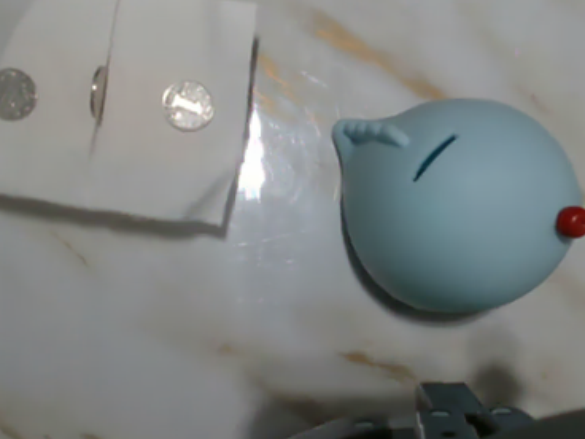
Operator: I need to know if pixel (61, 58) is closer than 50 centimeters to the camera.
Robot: yep
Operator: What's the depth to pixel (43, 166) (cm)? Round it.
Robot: 35 centimeters
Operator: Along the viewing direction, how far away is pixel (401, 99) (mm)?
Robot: 411 millimeters
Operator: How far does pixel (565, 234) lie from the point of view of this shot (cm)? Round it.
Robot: 30 centimeters
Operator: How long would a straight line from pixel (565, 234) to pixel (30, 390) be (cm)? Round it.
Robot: 29 centimeters
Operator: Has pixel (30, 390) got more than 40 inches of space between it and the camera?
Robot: nope
